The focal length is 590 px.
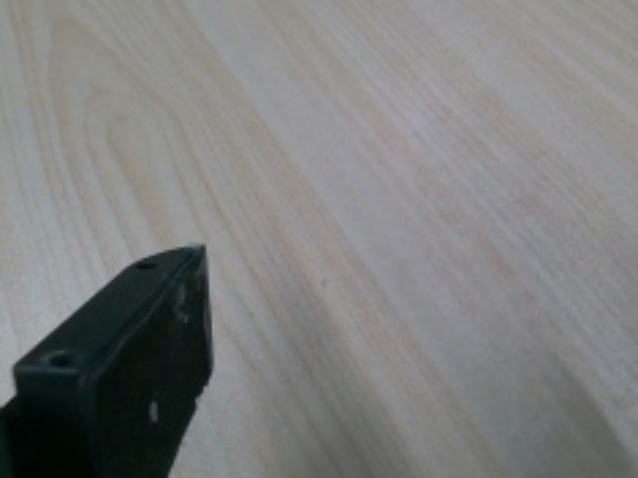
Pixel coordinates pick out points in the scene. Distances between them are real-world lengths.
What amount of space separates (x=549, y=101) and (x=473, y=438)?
0.298ft

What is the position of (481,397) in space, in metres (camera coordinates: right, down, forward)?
(0.034, 0.033, 0.121)

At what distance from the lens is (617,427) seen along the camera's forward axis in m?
0.114

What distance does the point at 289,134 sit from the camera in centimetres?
16.0

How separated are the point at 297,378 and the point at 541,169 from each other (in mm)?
79

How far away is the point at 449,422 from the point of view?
0.393 feet

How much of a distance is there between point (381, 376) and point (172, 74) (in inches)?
4.26

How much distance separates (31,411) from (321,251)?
85 millimetres

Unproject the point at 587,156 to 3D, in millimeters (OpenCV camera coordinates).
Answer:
(69, -21, 144)

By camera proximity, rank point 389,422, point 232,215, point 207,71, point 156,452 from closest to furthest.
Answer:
point 156,452 < point 389,422 < point 232,215 < point 207,71

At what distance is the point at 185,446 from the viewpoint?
12.6 centimetres

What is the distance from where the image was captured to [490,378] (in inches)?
4.82

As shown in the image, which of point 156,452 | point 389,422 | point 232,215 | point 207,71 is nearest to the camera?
point 156,452

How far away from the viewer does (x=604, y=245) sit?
5.20 inches

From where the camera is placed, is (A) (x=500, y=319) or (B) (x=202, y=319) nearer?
(B) (x=202, y=319)

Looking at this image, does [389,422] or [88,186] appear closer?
[389,422]

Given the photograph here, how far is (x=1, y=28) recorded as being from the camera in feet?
0.646

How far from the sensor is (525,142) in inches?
5.85

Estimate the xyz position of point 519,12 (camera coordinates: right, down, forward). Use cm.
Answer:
(6.0, -6.8, 17.0)

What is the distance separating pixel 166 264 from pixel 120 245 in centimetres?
6.9

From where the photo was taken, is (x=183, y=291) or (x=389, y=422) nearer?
(x=183, y=291)

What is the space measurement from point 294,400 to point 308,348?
0.038 ft

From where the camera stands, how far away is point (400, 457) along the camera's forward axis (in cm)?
11.8
